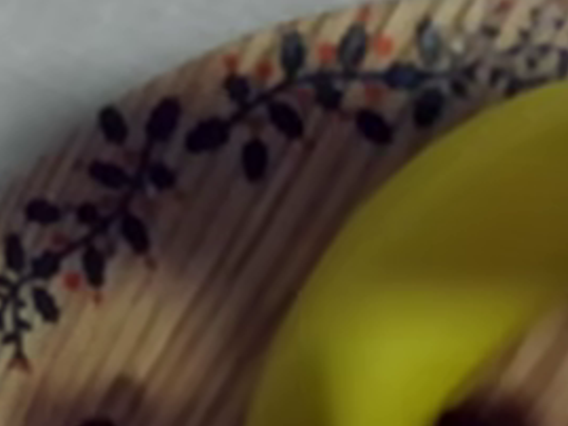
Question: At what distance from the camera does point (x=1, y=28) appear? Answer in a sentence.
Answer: The photo places point (x=1, y=28) at a depth of 197 millimeters.

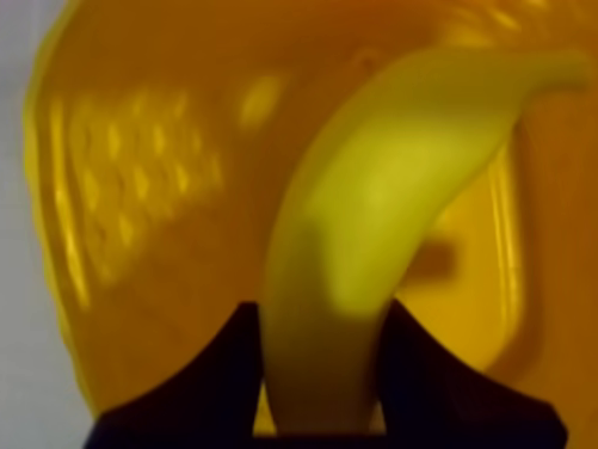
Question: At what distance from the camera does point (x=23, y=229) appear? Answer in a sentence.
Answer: The photo places point (x=23, y=229) at a depth of 259 millimeters.

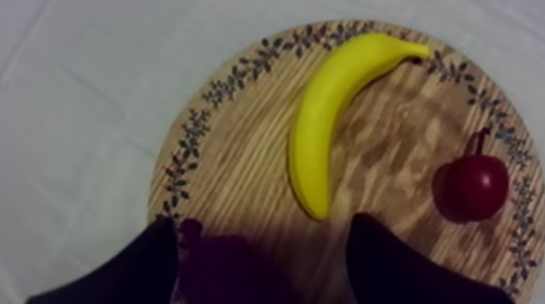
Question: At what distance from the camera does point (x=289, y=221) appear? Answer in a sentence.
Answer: The photo places point (x=289, y=221) at a depth of 298 millimeters.

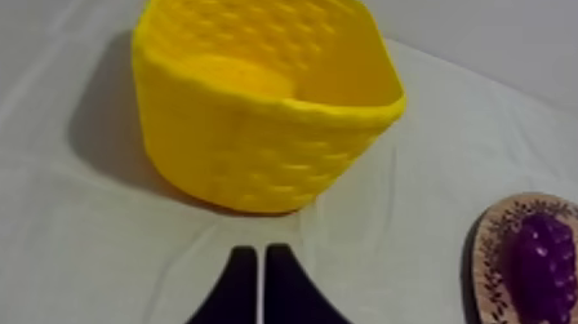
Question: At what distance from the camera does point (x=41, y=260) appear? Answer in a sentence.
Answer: The photo places point (x=41, y=260) at a depth of 292 millimeters.

